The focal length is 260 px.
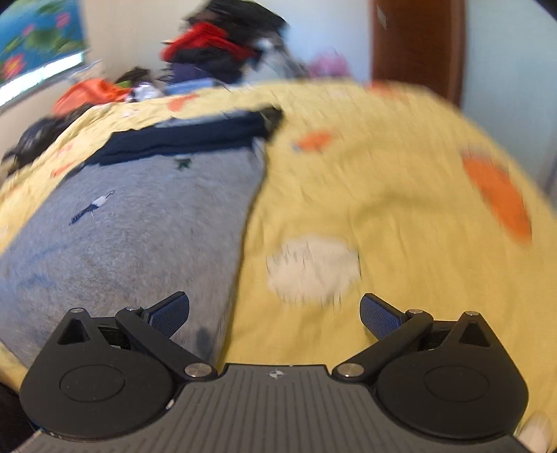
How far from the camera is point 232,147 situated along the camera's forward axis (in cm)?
36.3

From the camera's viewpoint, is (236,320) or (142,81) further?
(142,81)

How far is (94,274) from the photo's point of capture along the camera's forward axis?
0.672ft

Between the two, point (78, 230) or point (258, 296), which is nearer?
point (258, 296)

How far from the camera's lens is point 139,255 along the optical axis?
22.0 cm

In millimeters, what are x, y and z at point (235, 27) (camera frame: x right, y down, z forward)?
(-301, -1557, 1484)

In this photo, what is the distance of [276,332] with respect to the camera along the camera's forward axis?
16.1 cm

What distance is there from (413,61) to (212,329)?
252.8 cm

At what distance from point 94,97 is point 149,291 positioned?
1159mm

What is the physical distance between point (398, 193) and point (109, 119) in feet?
2.852

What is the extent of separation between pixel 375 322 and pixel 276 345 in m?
0.069

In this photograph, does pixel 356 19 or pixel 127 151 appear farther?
pixel 356 19

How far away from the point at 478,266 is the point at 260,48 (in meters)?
2.051

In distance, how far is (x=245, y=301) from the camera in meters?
0.182

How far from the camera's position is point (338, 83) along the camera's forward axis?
668 millimetres

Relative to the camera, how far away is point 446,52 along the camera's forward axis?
4.894 ft

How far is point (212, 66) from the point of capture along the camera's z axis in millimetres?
1456

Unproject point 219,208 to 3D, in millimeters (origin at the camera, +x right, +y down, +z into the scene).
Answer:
(-57, -26, 262)

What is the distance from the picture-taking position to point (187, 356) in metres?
0.061

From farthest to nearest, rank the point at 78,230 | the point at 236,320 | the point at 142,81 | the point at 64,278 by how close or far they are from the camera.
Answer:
1. the point at 142,81
2. the point at 78,230
3. the point at 64,278
4. the point at 236,320

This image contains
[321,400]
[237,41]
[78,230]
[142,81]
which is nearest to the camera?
[321,400]

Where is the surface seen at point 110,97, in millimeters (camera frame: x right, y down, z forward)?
(-747, -616, 874)

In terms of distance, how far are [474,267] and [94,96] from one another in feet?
4.442
